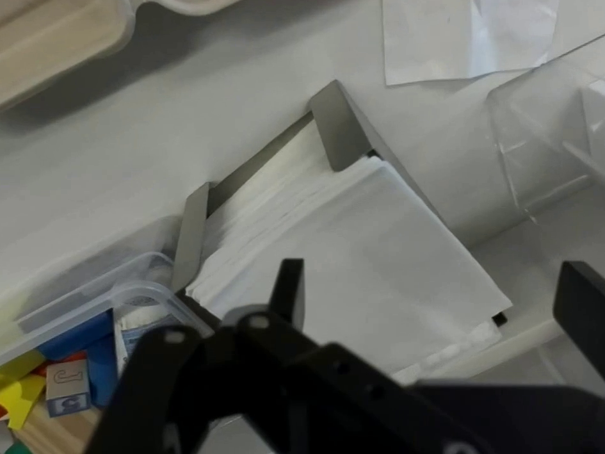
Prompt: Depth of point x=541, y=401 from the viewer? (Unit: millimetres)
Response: 87 millimetres

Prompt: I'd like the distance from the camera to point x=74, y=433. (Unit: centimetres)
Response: 42 centimetres

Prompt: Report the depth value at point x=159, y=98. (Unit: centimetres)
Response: 31 centimetres

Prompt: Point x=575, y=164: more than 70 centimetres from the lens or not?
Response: no

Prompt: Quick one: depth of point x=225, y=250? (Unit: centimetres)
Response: 26 centimetres

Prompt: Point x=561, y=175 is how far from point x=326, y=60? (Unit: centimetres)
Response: 22 centimetres

